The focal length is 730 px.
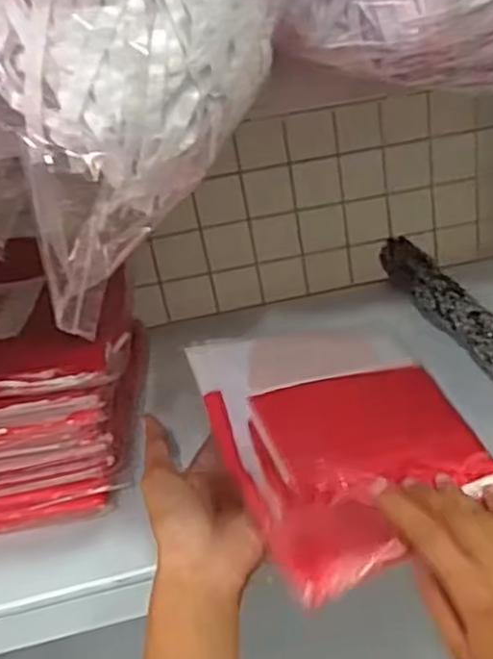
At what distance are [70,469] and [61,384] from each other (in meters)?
0.06

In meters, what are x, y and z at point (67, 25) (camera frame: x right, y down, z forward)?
(-0.051, -0.089, 0.225)

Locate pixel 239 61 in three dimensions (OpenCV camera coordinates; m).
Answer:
(-0.001, -0.088, 0.243)

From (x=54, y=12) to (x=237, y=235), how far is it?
55.4 cm

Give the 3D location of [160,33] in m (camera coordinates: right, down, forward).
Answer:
(-0.025, -0.089, 0.228)

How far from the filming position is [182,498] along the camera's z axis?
450 millimetres

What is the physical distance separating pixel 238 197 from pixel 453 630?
0.49 meters

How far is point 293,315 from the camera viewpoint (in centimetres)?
73.8

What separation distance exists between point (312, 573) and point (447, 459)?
0.15 meters

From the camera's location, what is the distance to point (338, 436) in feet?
1.59

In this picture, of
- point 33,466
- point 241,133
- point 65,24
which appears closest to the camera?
point 65,24

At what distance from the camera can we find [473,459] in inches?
19.14

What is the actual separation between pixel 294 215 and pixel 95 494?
374 millimetres

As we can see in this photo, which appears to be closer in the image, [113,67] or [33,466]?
[113,67]

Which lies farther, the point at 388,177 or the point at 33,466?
the point at 388,177

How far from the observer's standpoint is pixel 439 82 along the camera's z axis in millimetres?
291

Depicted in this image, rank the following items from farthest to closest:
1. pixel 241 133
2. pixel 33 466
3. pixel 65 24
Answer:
pixel 241 133
pixel 33 466
pixel 65 24

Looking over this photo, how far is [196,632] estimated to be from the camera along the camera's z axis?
0.41m

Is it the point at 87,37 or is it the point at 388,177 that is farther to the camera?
the point at 388,177

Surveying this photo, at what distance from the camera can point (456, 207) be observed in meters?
0.78

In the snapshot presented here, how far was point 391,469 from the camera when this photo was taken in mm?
470

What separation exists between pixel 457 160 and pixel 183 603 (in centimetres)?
53.6

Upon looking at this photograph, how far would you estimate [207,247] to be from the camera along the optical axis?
2.553ft
